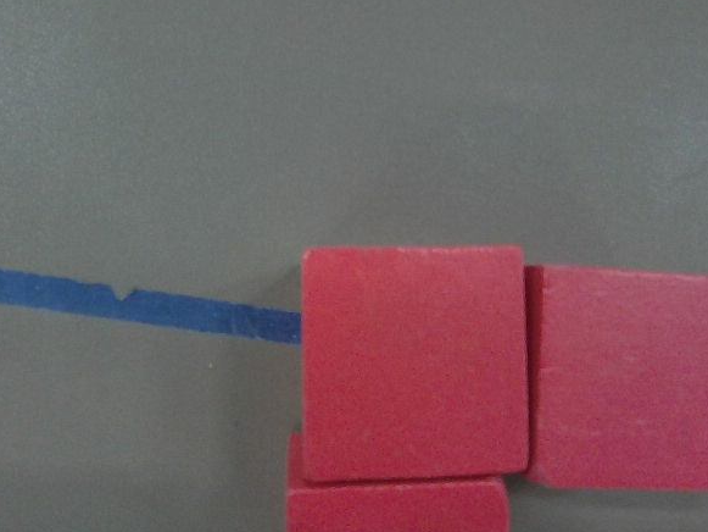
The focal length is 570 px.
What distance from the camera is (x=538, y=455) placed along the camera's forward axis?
130 millimetres

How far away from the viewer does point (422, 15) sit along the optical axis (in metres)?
0.183

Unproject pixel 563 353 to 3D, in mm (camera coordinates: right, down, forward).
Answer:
(48, 20, 132)

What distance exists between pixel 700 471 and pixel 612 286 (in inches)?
1.89

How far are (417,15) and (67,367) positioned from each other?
15.4cm

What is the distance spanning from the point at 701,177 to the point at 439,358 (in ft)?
0.412

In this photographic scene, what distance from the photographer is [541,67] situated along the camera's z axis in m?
0.186

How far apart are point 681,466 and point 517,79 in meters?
0.122

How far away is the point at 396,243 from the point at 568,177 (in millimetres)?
61

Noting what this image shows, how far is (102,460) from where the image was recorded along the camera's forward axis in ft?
0.544

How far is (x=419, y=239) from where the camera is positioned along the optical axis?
0.586 ft

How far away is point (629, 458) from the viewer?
13.2cm

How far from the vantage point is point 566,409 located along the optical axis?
131 millimetres

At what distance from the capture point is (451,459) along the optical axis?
0.420 ft

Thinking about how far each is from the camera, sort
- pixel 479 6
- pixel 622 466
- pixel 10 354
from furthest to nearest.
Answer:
1. pixel 479 6
2. pixel 10 354
3. pixel 622 466

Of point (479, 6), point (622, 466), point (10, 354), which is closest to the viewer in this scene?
point (622, 466)

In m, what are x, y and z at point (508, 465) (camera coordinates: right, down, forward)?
(0.035, 0.045, 0.129)

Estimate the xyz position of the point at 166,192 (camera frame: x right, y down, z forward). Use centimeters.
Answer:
(-5.7, -2.2, 17.1)

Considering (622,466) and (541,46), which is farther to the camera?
(541,46)

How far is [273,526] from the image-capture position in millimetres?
171

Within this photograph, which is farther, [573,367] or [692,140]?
[692,140]

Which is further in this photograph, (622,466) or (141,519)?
(141,519)

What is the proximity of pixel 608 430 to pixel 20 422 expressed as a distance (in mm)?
160
